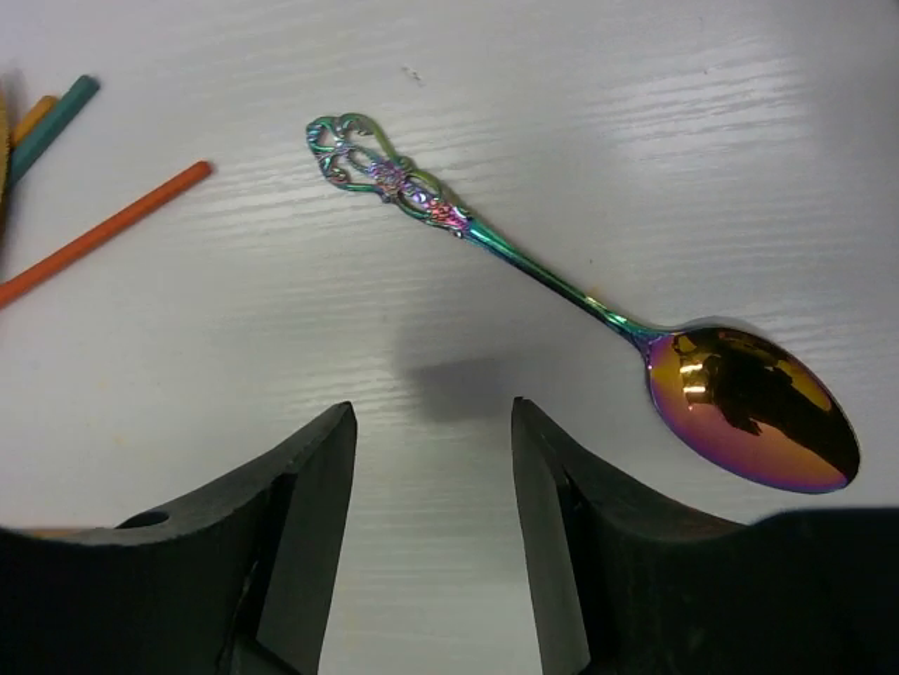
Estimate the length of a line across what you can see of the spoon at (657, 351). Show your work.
Actual span ≈ 17.4 cm
Endpoints: (308, 141), (857, 471)
Span in the image = √((857 − 308)² + (471 − 141)²) = 641 px
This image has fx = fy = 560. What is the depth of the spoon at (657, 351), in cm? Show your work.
Depth = focal length × actual span / span in the image = 560 × 17.4 / 641 = 15.2 cm
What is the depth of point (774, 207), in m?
0.14
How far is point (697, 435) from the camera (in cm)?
15.1
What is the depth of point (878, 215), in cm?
13.7
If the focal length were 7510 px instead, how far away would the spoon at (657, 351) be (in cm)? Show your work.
Depth = focal length × actual span / span in the image = 7510 × 17.4 / 641 = 203.9 cm
